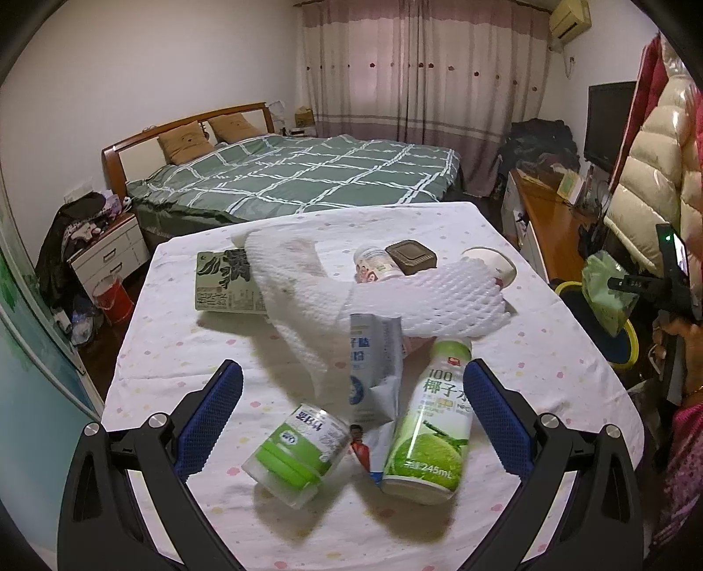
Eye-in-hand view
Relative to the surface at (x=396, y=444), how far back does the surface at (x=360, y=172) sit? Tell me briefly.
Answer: Around 1193mm deeper.
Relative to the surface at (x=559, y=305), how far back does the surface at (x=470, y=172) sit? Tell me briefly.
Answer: Around 2257mm deeper.
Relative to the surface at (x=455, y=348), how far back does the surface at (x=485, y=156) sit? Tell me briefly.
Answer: Around 2164mm deeper.
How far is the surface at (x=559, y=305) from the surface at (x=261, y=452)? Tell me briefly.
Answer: About 411mm apart.
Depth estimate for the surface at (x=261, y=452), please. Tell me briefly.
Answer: Approximately 146mm.
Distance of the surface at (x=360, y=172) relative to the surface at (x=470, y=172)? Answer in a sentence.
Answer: I'd say 1891mm.
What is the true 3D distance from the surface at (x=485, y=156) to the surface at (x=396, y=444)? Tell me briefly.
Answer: approx 3070mm
